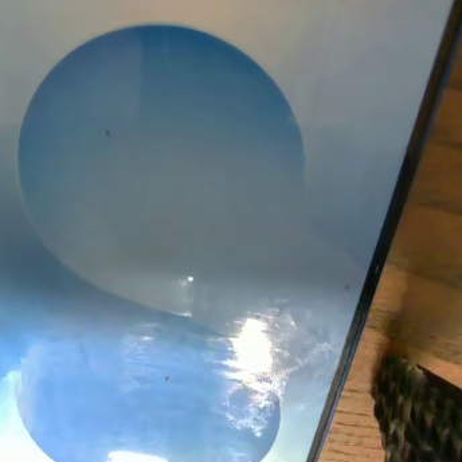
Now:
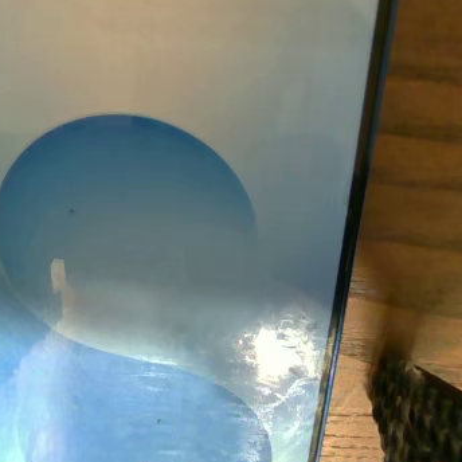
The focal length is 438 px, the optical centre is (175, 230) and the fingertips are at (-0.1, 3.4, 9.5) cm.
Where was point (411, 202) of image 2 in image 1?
[461, 166]
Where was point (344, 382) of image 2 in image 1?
[359, 355]
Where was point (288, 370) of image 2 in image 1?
[311, 332]
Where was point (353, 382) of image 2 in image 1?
[368, 356]
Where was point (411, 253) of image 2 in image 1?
[451, 221]
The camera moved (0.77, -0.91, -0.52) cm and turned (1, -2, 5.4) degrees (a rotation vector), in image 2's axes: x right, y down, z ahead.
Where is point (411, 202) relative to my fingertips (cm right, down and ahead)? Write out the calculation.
In image 1: (461, 166)
Lens distortion: small
With the camera's turn undone = (461, 166) rotated by (-1, 2, -5.4) degrees = (475, 144)
Parallax in x = 475 - 411 = 64 px
Pixels from centre = 475 - 175 = 300 px
Depth = (focal length × move right - pixels from centre × move ahead) / parallax = (438 × 0.77 - 300 × (-0.52)) / 64 = (337.26 - (-156)) / 64 = 493.26 / 64 = 7.7 cm
Right of the camera = (x - centre x) × depth / focal length = (411 - 175) × 7.7 / 438 = 4.1 cm
Down from the camera = (y - centre y) × depth / focal length = (202 - 230) × 7.7 / 438 = -0.5 cm
From the fingertips = (right, down, depth) - fingertips = (4.1, -0.5, 7.7) - (-0.1, 3.4, 9.5) = (4.2, -3.9, -1.8) cm
Is that point where the fingertips would close? no
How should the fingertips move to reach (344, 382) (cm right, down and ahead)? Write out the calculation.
In image 1: (359, 355)
Lens distortion: small
With the camera's turn undone = (359, 355) rotated by (-1, 2, -5.4) degrees = (390, 346)
Parallax in x = 390 - 344 = 46 px
Pixels from centre = 390 - 175 = 215 px
Depth = (focal length × move right - pixels from centre × move ahead) / parallax = (438 × 0.77 - 215 × (-0.52)) / 46 = (337.26 - (-111.8)) / 46 = 449.06 / 46 = 9.8 cm
Right of the camera = (x - centre x) × depth / focal length = (344 - 175) × 9.8 / 438 = 3.8 cm
Down from the camera = (y - centre y) × depth / focal length = (382 - 230) × 9.8 / 438 = 3.4 cm
From the fingertips = (right, down, depth) - fingertips = (3.8, 3.4, 9.8) - (-0.1, 3.4, 9.5) = (3.9, 0.0, 0.3) cm
Is that point where the fingertips would close? maybe
